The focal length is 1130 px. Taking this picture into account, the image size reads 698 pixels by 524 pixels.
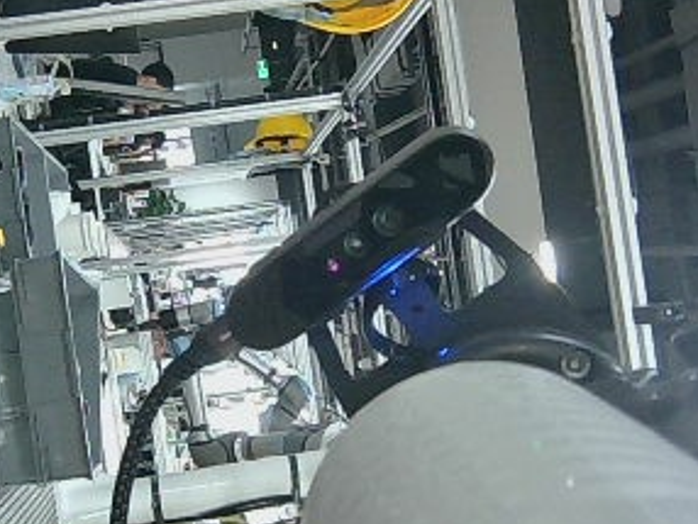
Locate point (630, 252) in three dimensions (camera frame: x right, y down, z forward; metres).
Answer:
(0.321, -0.011, 1.329)

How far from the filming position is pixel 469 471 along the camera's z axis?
16.7 centimetres

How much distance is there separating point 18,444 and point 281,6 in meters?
0.875

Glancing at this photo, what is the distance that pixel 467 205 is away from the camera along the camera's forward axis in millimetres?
309

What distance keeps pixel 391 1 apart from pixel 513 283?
1743 millimetres

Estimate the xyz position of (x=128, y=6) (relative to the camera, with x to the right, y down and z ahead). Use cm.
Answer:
(-35.9, -41.7, 182.8)

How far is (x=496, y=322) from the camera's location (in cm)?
29.9

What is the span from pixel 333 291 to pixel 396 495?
0.470 ft

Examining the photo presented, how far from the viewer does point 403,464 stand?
18.1 cm

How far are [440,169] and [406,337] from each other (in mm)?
47

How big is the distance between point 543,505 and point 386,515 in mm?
29

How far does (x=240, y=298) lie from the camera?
0.317 m

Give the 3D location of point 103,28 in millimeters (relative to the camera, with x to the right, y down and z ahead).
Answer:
(-400, -382, 1827)

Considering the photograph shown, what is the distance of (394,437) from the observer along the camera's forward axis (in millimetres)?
195

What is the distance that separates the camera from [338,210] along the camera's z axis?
312mm

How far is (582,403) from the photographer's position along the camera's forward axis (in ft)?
0.634

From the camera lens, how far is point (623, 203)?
1.326m
